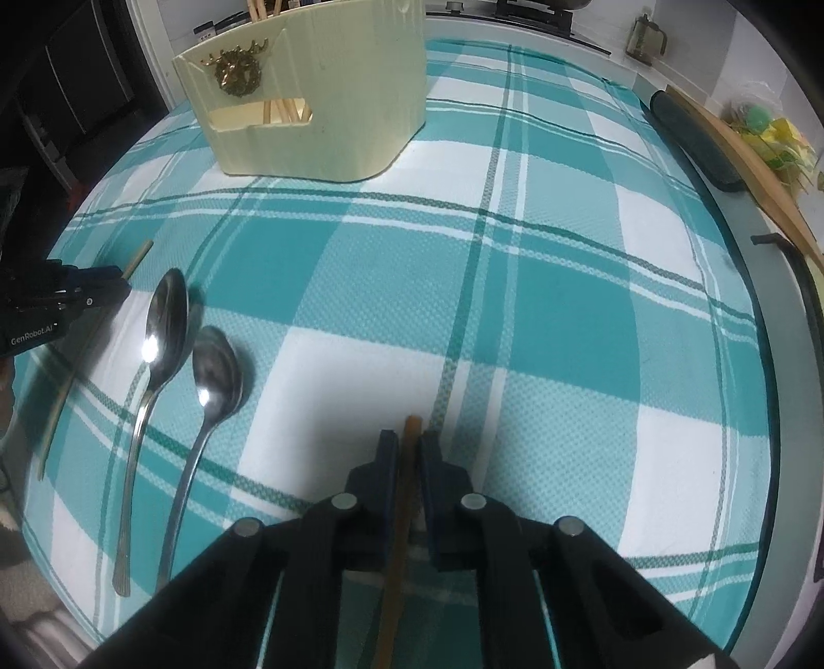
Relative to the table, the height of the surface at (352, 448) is 0 cm.
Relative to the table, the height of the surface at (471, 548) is 5 cm.
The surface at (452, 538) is 5 cm above the table.
